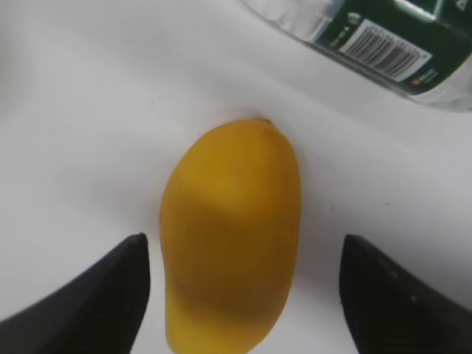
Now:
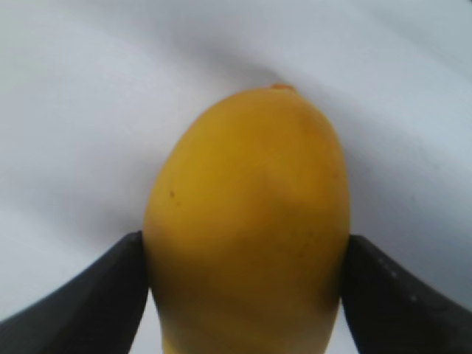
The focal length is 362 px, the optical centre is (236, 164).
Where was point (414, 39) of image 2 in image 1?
[312, 99]
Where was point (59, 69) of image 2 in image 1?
[76, 132]
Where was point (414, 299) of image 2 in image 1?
on the gripper
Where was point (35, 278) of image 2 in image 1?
[57, 282]
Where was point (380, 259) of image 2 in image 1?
on the gripper
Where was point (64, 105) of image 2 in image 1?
[79, 155]
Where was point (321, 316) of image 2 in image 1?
[247, 282]
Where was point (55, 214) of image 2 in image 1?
[72, 233]
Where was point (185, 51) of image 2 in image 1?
[159, 115]
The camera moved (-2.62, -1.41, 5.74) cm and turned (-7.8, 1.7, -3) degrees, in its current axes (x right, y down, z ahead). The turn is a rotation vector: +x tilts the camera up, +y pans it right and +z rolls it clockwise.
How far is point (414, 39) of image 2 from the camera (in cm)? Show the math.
Match in image 1: (312, 99)
Lens distortion: small
With the camera's turn undone = (312, 99) rotated by (7.8, -1.7, 3) degrees = (308, 51)
Parallax in x = 308 - 414 = -106 px
Pixels from centre = 308 - 236 = 72 px
Depth = (focal length × move right - pixels from centre × move ahead) / parallax = (362 × (-2.62) - 72 × 5.74) / (-106) = (-948.44 - 413.28) / (-106) = -1361.72 / (-106) = 12.8 cm
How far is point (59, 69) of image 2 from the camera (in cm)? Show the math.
Match in image 1: (76, 132)
Lens distortion: small
With the camera's turn undone = (76, 132) rotated by (7.8, -1.7, 3) degrees = (62, 72)
Parallax in x = 62 - 59 = 3 px, too small to triangulate
Depth ≈ 12.5 cm
